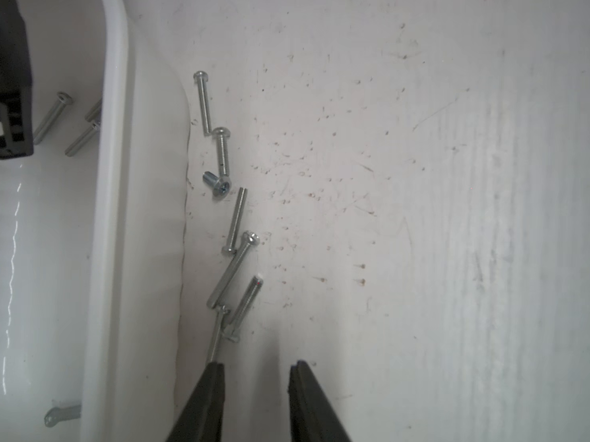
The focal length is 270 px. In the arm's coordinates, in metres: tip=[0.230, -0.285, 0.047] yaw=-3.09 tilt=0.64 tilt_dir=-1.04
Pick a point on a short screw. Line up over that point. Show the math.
Short screw: pixel (229, 249)
Spot straight below the gripper: (284, 337)
Offset right in the picture ≈ -0.028 m
Offset up in the picture ≈ 0.040 m
Picture right, in the arm's axes = (cos(yaw), sin(yaw)) = (cos(-3.09), sin(-3.09)) = (-0.999, -0.052)
Picture up, in the arm's axes = (-sin(yaw), cos(yaw)) = (0.052, -0.999)
Move = offset right × picture right + offset up × picture up = -0.028 × (-0.999, -0.052) + 0.040 × (0.052, -0.999) = (0.030, -0.039) m
New position = tip + move = (0.230, -0.285) + (0.030, -0.039) = (0.260, -0.324) m
Length of the move = √(0.030² + (-0.039)²) = 0.049 m
Lined up to begin with (within 0.02 m)? 0.049 ≥ 0.02, so no
